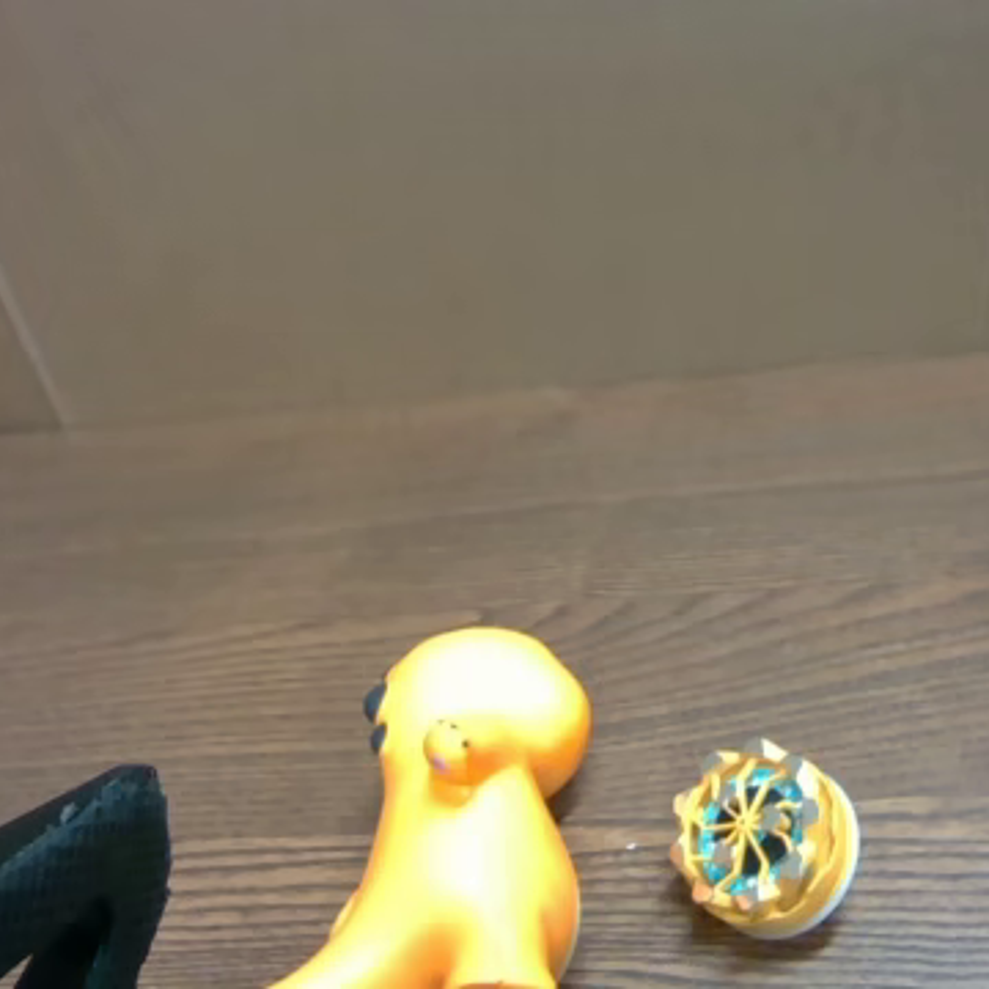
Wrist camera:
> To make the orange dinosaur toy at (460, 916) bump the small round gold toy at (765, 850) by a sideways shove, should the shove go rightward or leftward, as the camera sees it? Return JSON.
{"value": "rightward"}
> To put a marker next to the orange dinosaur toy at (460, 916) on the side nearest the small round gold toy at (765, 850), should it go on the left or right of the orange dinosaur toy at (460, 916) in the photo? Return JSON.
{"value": "right"}
